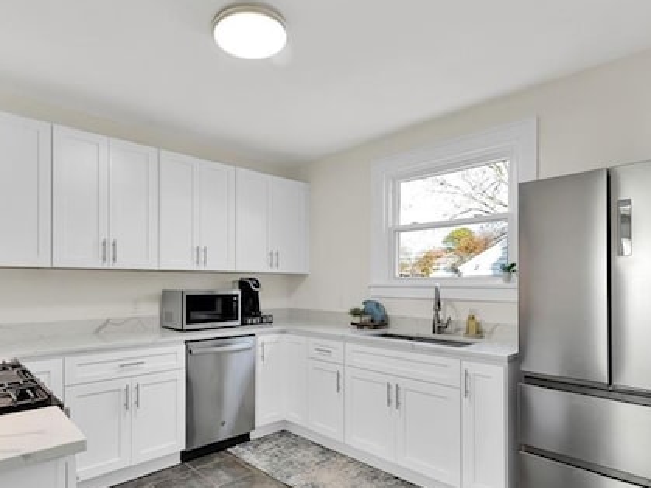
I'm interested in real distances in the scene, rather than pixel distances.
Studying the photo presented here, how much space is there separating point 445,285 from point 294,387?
1493 millimetres

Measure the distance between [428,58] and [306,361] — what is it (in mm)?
2307

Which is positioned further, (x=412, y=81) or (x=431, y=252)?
(x=431, y=252)

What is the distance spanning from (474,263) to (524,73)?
4.09 ft

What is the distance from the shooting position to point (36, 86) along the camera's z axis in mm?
2555

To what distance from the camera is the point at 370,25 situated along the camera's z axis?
2115 mm

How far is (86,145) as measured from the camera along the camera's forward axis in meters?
2.73

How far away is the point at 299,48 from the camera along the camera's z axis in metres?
2.28

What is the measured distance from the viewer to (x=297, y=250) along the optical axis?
4.11 meters

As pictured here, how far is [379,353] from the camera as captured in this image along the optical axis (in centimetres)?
287

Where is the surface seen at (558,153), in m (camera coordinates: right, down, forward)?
(1.41, -0.54, 2.76)

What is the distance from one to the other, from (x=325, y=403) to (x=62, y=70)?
2.86 m

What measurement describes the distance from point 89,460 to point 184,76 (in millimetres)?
2405

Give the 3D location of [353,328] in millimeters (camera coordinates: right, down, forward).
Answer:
(220, 723, 3462)

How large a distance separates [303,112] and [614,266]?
6.96ft

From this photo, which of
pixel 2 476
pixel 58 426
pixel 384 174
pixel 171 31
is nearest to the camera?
pixel 2 476

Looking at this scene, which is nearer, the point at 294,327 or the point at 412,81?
the point at 412,81

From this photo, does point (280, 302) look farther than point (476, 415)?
Yes

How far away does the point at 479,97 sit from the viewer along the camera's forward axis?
2.97 meters

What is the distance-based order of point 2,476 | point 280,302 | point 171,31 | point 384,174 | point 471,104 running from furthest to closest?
point 280,302
point 384,174
point 471,104
point 171,31
point 2,476

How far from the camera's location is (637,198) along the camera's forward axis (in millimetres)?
1976

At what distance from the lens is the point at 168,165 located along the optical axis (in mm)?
3175

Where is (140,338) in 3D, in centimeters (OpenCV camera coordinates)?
(-133, 68, 280)
